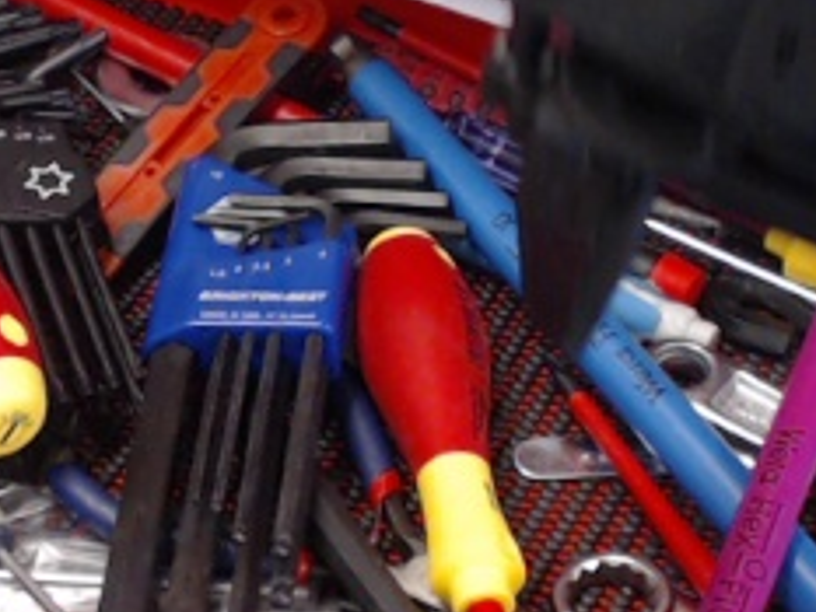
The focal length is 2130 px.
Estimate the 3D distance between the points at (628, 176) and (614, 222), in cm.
2.1
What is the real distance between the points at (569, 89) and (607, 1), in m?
0.01
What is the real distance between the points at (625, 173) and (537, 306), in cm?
3.2
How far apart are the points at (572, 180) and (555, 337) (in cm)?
3.9
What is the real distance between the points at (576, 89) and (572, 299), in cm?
3.8
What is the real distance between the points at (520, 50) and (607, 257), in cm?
4.7
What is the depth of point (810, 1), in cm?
27.5
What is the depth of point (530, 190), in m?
0.32
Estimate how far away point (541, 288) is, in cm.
33.9
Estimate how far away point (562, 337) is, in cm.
34.6
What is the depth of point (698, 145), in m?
0.32
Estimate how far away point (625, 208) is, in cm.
34.2
